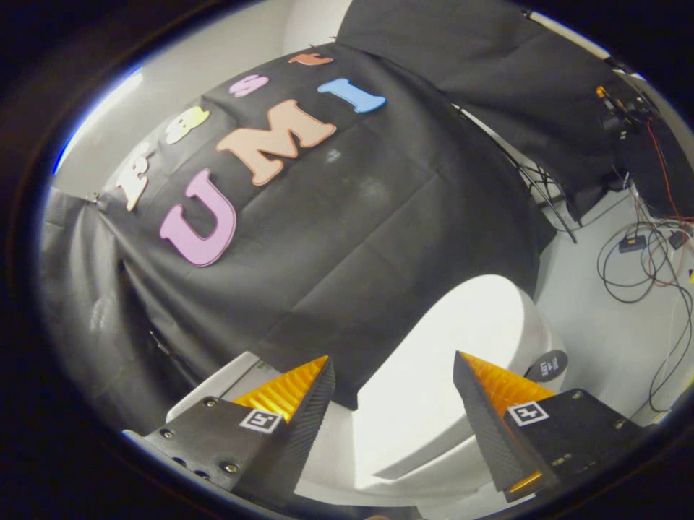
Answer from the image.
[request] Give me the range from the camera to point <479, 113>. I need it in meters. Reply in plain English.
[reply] The z-distance from the camera to point <479, 113> is 0.688m.
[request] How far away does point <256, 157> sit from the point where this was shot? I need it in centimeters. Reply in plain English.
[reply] Point <256, 157> sits 71.1cm from the camera.
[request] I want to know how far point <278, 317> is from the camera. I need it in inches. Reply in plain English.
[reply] In this image, the depth of point <278, 317> is roughly 27.6in.
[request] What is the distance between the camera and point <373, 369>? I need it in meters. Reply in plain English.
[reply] Point <373, 369> lies at roughly 0.705m from the camera.
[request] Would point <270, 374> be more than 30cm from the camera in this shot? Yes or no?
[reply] Yes.
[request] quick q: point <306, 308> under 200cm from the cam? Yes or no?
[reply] Yes.
